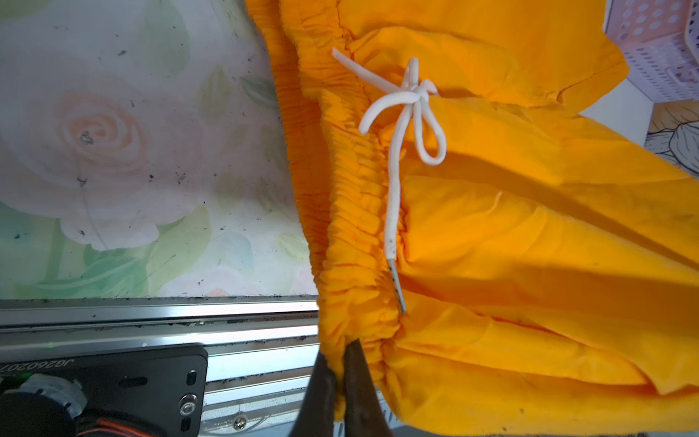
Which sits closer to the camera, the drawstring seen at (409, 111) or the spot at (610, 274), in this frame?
the drawstring seen at (409, 111)
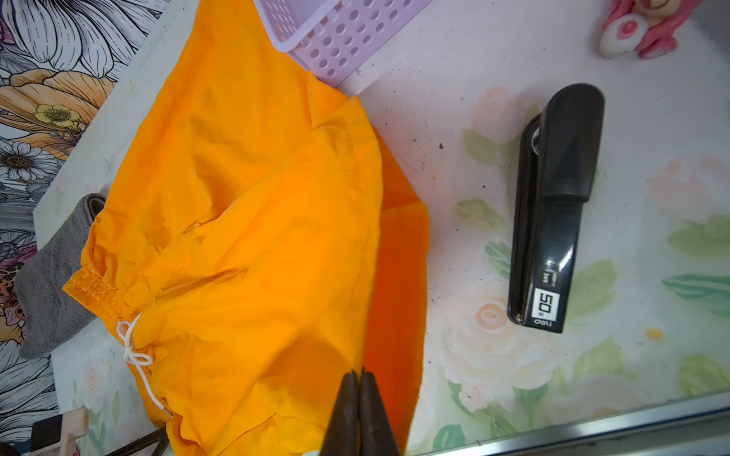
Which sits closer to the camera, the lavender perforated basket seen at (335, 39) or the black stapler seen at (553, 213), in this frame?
the black stapler
